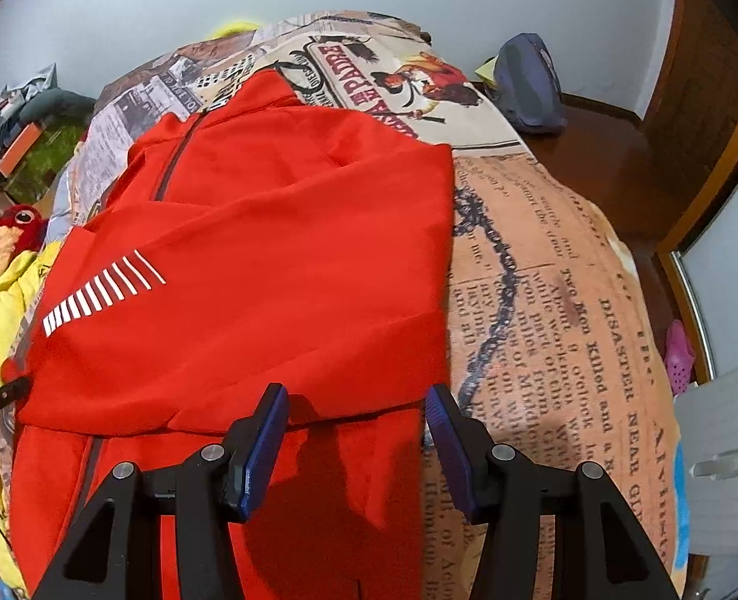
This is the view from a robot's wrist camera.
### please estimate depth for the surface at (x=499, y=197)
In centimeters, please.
21.2 centimeters from the camera.

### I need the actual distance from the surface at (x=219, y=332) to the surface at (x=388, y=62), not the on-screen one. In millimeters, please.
They're about 446 millimeters apart.

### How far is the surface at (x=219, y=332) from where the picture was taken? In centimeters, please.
17.0 centimeters.

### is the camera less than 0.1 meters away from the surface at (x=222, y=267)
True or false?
False.

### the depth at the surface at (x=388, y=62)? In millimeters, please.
It's 374 millimeters away.

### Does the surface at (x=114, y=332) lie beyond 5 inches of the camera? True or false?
True.

